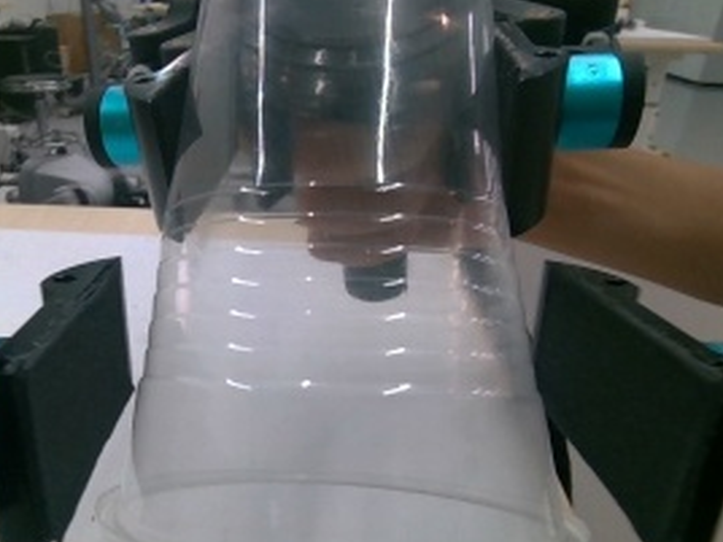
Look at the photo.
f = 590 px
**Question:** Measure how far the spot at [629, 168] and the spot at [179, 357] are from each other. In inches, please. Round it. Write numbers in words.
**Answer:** Ten inches.

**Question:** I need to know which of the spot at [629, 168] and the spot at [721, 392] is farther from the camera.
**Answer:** The spot at [629, 168].

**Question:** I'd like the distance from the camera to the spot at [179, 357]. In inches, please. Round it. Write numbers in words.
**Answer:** Three inches.

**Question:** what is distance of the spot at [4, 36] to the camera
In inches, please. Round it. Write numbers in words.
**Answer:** One hundred twenty inches.

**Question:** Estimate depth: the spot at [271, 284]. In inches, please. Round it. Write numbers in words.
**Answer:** Three inches.

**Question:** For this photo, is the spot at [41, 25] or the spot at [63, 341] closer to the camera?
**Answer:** The spot at [63, 341].

